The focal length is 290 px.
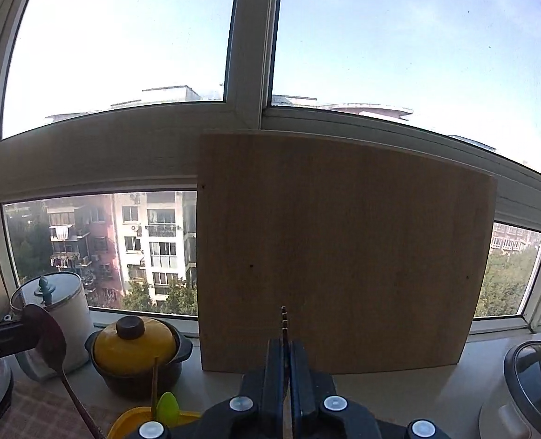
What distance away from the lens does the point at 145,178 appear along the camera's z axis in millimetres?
468

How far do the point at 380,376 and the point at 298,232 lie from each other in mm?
327

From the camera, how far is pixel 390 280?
0.455m

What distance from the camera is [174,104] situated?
0.452 m

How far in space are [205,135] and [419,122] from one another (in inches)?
16.58

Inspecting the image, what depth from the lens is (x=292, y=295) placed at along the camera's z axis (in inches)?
17.92

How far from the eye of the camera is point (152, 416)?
8.52 inches

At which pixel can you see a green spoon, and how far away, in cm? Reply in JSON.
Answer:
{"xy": [167, 406], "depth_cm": 22.4}

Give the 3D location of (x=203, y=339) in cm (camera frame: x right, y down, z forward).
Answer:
(-12.0, 20.6, 46.1)

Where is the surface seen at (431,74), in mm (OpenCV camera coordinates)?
(334, -331, 492)

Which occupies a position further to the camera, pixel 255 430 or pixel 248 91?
pixel 248 91

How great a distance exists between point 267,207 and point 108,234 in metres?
0.373

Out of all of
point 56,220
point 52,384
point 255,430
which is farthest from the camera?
point 56,220

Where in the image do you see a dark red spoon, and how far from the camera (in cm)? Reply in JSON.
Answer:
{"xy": [59, 367], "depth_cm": 15.3}

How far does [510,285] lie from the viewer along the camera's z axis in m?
0.612

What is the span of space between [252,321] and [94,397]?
1.062 ft

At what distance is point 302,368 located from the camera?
91 mm

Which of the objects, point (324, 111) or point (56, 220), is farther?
point (56, 220)

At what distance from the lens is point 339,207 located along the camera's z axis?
1.447 feet
